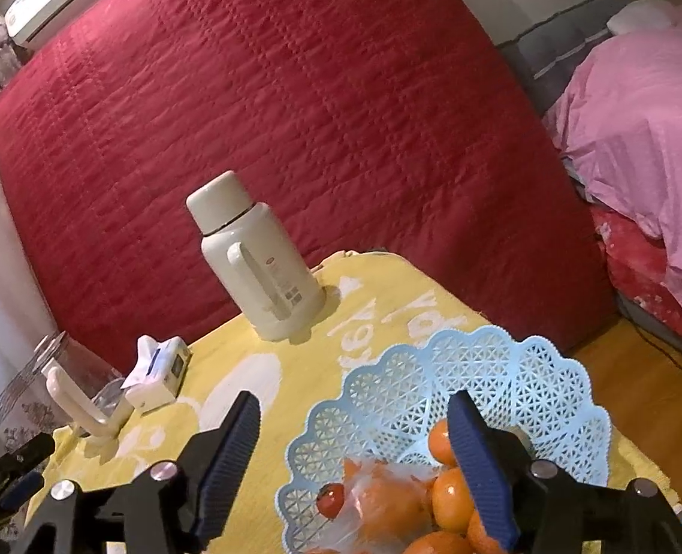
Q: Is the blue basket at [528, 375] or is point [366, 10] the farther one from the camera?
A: point [366, 10]
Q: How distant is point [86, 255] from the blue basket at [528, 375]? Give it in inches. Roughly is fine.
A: approximately 49 in
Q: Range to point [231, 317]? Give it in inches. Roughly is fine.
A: approximately 42 in
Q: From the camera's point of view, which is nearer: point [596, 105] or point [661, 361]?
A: point [661, 361]
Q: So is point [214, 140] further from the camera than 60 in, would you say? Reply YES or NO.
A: NO
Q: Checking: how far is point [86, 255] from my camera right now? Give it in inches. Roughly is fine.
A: approximately 40 in
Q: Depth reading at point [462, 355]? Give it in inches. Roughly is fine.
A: approximately 11 in
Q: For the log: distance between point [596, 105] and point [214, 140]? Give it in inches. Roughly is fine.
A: approximately 50 in
